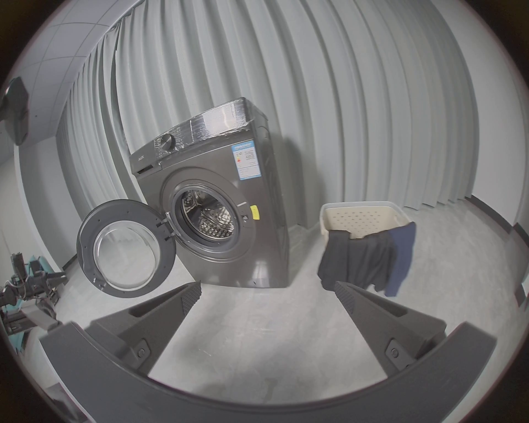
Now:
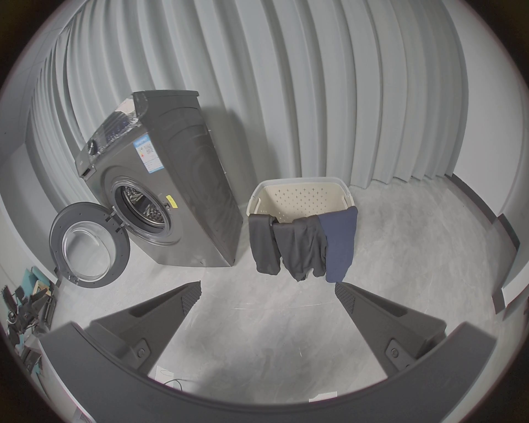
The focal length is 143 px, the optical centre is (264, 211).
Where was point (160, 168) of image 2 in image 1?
[256, 177]
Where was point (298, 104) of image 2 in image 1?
[346, 138]
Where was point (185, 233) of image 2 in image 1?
[253, 248]
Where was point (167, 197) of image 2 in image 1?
[251, 207]
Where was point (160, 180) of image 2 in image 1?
[250, 189]
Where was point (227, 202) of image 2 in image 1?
[284, 223]
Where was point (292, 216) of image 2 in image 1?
hidden
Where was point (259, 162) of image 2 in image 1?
[309, 188]
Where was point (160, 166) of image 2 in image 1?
[257, 174]
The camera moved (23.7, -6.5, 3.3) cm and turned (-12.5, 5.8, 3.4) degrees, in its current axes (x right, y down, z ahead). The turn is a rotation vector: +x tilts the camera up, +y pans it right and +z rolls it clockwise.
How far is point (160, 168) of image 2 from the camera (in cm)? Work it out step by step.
In image 1: (256, 177)
Lens distortion: too large to triangulate
Depth ≈ 36.5 cm
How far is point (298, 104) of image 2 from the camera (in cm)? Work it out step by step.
In image 1: (346, 138)
Lens distortion: too large to triangulate
Depth ≈ 70.3 cm
